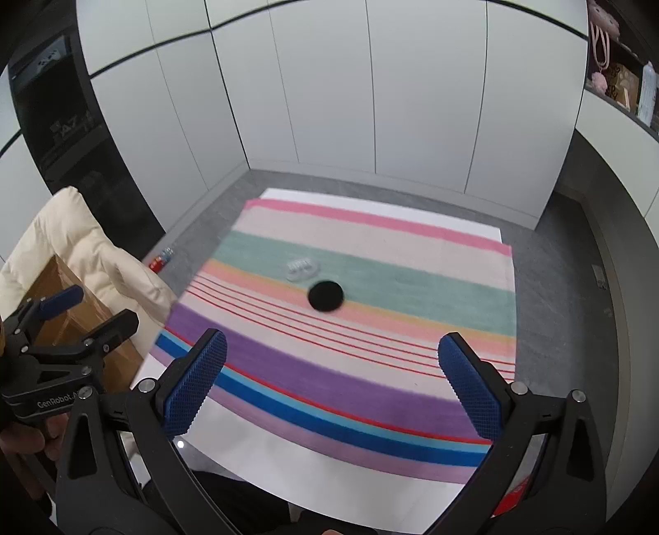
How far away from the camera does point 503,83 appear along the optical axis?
0.619m

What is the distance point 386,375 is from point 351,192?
1130 millimetres

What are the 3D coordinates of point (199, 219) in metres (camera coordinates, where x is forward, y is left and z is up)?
(1.333, 0.771, 0.234)

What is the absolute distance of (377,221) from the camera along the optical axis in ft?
1.584

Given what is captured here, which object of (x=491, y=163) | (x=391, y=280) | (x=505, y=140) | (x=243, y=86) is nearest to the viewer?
(x=391, y=280)

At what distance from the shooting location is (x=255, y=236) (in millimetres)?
489

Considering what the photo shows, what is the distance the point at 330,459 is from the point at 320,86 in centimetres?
130.1

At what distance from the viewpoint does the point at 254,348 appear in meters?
0.339

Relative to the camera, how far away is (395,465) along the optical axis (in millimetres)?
218

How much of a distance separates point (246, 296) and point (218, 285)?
67mm

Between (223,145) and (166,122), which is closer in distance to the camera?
(166,122)

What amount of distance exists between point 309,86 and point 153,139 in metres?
0.809

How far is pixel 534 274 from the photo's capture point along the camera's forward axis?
85.5 centimetres

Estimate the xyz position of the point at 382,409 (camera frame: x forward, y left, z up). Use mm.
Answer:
(269, -64, -186)

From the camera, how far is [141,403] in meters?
0.052

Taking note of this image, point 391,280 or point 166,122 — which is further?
point 166,122

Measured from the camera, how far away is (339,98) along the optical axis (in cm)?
101.0

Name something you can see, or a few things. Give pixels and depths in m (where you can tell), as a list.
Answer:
- cream padded chair (82, 243)
- black round disc (325, 296): 0.380 m
- grey floor (193, 255): 1.151 m
- striped cloth (350, 370): 0.308 m
- cardboard box (122, 361)
